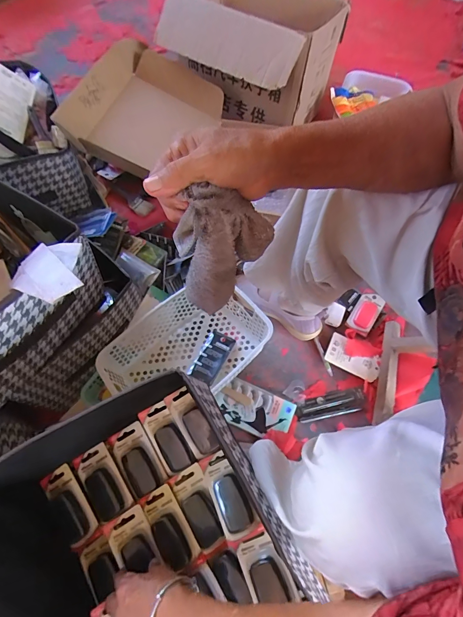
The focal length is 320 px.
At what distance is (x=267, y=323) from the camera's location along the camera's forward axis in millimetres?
600

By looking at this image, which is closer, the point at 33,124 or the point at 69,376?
the point at 69,376

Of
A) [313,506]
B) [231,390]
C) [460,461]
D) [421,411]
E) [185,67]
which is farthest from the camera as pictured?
[185,67]

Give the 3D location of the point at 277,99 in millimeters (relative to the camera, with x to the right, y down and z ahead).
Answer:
(124, -563, 872)

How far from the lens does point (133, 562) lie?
43.4cm

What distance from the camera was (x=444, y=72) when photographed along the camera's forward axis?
1.19 m

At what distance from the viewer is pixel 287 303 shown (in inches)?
26.49

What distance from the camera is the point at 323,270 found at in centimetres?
43.2

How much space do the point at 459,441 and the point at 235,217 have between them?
24.2 cm

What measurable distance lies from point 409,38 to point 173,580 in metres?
1.94

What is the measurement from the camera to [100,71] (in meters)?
0.78

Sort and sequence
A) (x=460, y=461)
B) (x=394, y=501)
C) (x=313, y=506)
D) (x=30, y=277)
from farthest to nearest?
(x=30, y=277) → (x=313, y=506) → (x=394, y=501) → (x=460, y=461)

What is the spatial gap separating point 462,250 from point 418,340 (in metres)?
0.48

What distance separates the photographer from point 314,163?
0.29 metres

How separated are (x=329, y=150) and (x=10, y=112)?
0.79 metres

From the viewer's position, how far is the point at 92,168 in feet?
2.93

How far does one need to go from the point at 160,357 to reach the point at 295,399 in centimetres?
30.2

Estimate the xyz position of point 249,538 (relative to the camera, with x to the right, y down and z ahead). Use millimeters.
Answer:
(24, 297, 412)

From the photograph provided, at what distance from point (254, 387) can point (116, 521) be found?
0.35m

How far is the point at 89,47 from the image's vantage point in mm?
1124

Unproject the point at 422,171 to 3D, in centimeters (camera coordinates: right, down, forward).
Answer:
(18.5, -13.2, 31.1)

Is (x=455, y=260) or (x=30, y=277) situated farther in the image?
(x=30, y=277)
